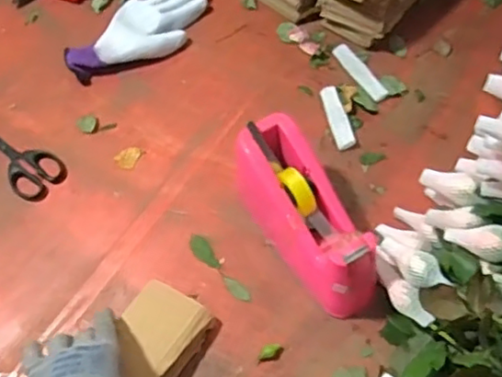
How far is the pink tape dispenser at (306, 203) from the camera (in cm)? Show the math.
Edge pixels: (243, 128), (369, 307)
Real size ≈ 22.9 cm
Size in pixels = sqrt((369 - 243)^2 + (307 - 128)^2) = 219 px
Focal length ≈ 640 px
Distance = focal length * real size / size in pixels = 640 * 22.9 / 219 = 66.9 cm
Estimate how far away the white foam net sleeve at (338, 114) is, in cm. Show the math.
Edge pixels: (326, 86), (348, 149)
Real size ≈ 8.2 cm
Size in pixels = sqrt((348 - 326)^2 + (149 - 86)^2) = 67 px
Distance = focal length * real size / size in pixels = 640 * 8.2 / 67 = 78.3 cm
